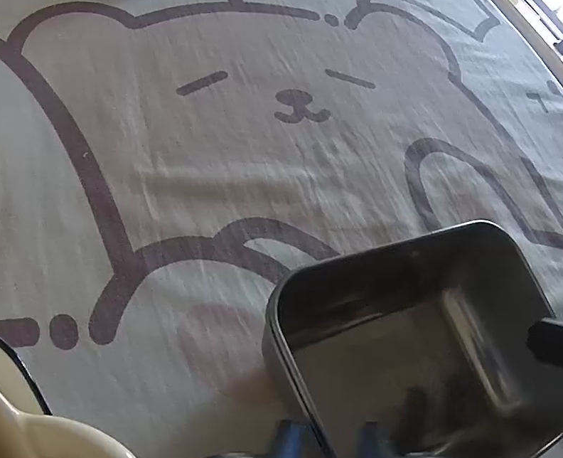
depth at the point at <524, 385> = 0.219 m
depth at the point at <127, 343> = 0.205 m
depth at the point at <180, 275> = 0.230 m
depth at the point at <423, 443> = 0.216 m
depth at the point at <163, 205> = 0.247 m
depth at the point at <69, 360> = 0.194 m
